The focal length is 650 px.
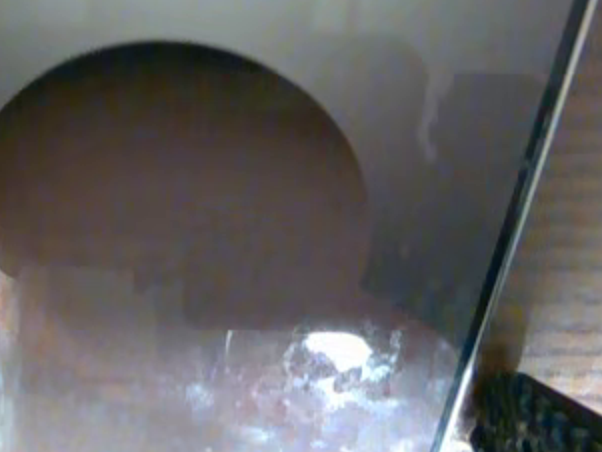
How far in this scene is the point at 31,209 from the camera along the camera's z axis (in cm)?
7.2

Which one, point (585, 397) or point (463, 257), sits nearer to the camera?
point (463, 257)

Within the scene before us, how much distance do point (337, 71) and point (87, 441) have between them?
6.2 cm

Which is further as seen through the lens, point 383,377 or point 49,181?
point 383,377

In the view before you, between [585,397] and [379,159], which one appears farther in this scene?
[585,397]

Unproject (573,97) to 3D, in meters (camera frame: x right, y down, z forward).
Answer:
(0.031, -0.015, 0.081)

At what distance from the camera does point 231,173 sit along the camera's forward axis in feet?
0.244

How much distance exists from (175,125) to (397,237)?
0.030 meters

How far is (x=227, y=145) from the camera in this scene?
0.238ft

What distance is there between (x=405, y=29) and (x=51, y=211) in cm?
4.4

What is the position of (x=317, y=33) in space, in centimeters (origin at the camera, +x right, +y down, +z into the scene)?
(0.1, -2.0, 6.8)

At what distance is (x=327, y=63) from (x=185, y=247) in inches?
1.08

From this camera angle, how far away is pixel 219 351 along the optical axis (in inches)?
3.42

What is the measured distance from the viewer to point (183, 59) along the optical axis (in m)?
0.067

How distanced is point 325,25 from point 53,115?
0.031 m

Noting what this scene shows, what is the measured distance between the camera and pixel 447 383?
0.315 feet

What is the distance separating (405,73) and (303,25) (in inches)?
0.49

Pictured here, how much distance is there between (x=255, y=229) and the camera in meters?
0.078

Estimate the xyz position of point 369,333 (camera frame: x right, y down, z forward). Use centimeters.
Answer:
(0.8, 1.4, 8.9)

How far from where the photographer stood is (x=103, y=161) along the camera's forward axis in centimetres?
7.1

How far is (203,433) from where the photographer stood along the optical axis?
0.093 m
